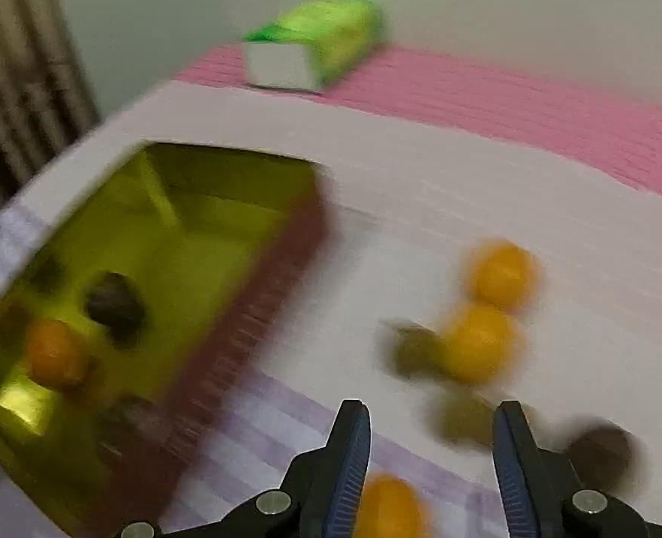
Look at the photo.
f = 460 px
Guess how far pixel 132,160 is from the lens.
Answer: 33.4 cm
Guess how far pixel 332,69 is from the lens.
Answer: 44.9 cm
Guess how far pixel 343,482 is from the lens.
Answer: 8.5 cm
